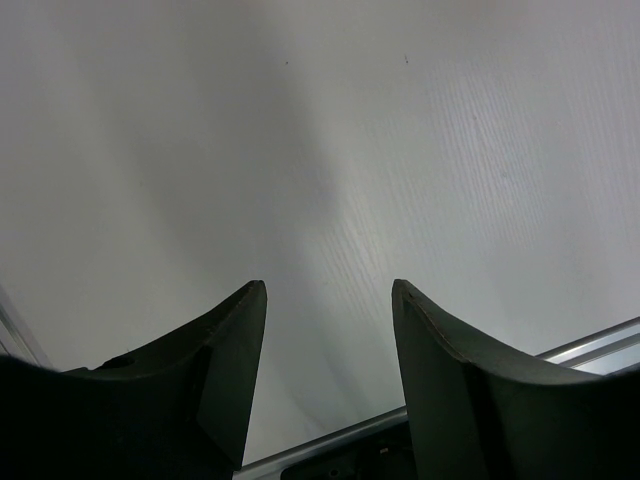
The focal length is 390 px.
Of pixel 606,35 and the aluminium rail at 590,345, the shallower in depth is pixel 606,35.
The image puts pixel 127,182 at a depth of 11.3 inches.
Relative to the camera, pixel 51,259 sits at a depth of 11.7 inches.
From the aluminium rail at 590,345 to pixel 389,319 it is 7.3 inches.
